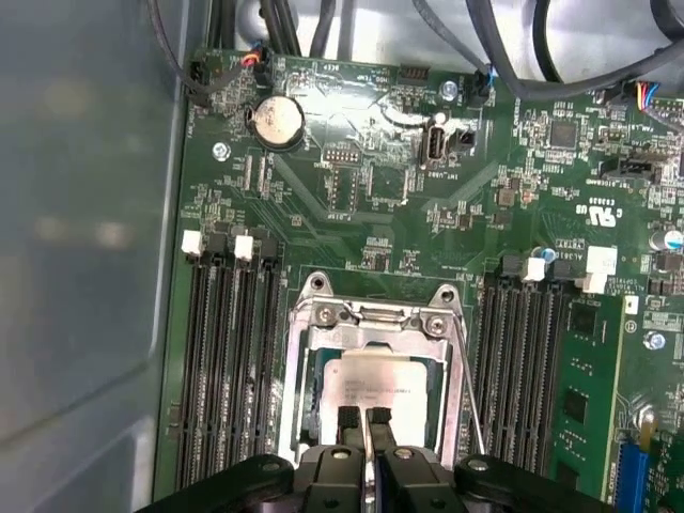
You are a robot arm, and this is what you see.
> At what distance from the camera does the surface at <299, 403> appear? [m] Leave out the unit.
0.180
> Is the surface at <600, 428> farther from the camera than the surface at <466, 115>, or is it the other way around?
surface at <466, 115>
> Could you estimate how far the surface at <81, 345> is from the camera? [m] Leave out the unit.
0.125
> So how far away from us is the surface at <522, 409> in this picture? [m] Leave out the unit.
0.181
> Camera distance of the surface at <188, 493>? [m] Leave out the unit.
0.090
> Range to the surface at <315, 304>? [m] Leave out the unit.
0.176
